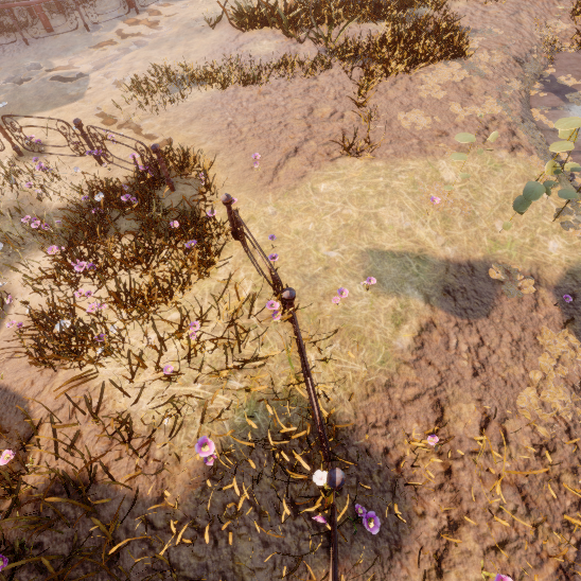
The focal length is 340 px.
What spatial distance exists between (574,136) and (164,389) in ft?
24.0

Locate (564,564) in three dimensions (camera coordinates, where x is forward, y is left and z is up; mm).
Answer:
(3468, -2873, -2871)

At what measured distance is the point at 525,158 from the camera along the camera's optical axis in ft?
22.7

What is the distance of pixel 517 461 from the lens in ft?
12.8

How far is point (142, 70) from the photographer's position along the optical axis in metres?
9.88

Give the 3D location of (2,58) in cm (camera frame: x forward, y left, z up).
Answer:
(1113, 922, 742)

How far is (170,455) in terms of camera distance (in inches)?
133

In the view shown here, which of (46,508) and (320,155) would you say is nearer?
(46,508)

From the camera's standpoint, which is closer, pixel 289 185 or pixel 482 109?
pixel 289 185

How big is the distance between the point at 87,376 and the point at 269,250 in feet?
10.1

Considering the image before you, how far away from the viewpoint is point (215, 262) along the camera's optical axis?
529 centimetres

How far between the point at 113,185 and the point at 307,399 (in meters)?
5.54

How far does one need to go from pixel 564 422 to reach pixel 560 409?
6.4 inches

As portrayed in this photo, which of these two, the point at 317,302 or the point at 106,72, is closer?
the point at 317,302

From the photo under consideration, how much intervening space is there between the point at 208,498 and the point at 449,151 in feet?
24.0

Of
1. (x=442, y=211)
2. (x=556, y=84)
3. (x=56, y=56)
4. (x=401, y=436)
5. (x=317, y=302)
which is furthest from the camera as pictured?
(x=56, y=56)

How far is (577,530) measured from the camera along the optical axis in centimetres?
364

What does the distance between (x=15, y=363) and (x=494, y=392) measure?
257 inches

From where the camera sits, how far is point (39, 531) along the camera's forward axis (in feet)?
10.6

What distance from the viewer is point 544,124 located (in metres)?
8.14

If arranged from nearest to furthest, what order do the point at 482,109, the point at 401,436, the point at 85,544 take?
the point at 85,544 < the point at 401,436 < the point at 482,109

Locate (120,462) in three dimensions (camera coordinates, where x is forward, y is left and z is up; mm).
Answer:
(3381, 1694, -1720)

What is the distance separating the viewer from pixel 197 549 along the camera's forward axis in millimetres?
3058
